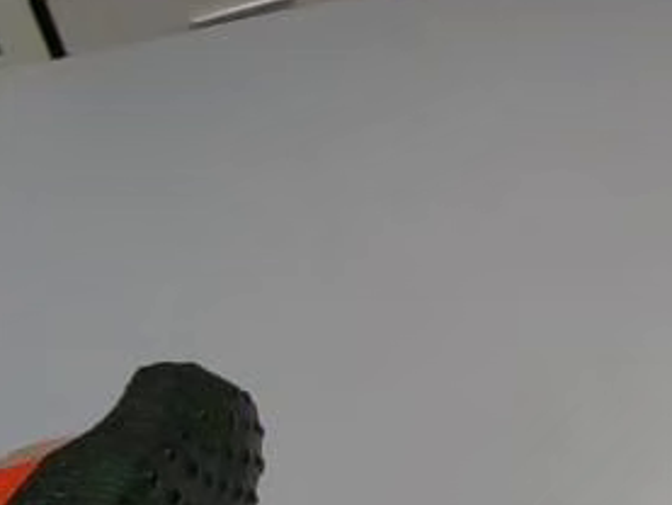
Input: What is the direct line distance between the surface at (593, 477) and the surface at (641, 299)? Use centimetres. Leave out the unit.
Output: 8.3
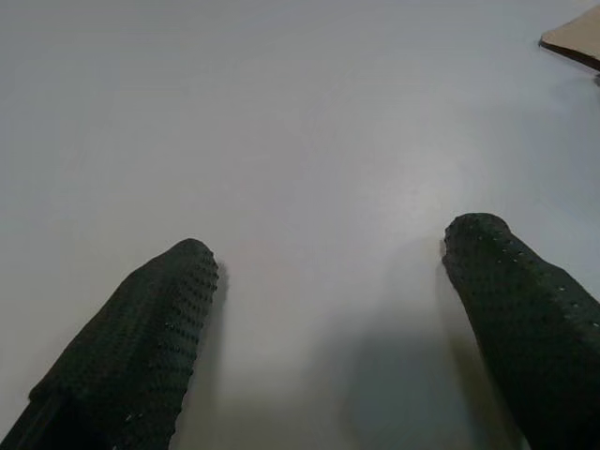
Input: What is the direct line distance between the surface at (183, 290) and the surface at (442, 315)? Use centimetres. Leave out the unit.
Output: 6.4
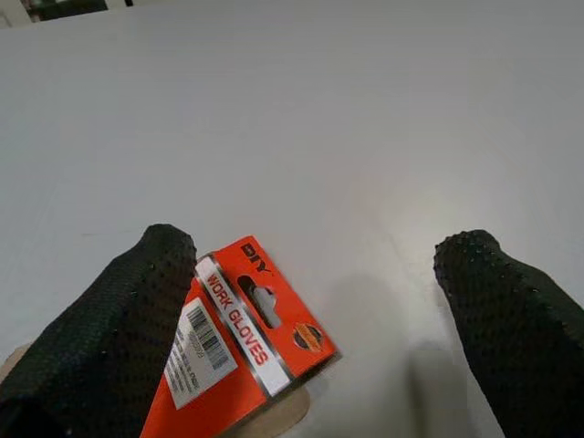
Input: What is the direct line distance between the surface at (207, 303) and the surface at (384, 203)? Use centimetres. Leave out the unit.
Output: 8.4
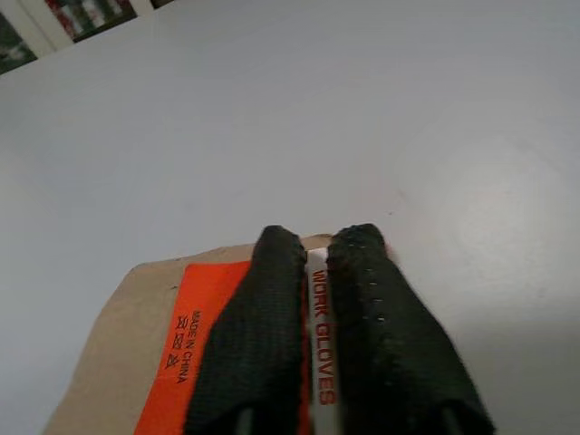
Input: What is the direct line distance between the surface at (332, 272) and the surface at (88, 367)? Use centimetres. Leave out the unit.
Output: 7.9
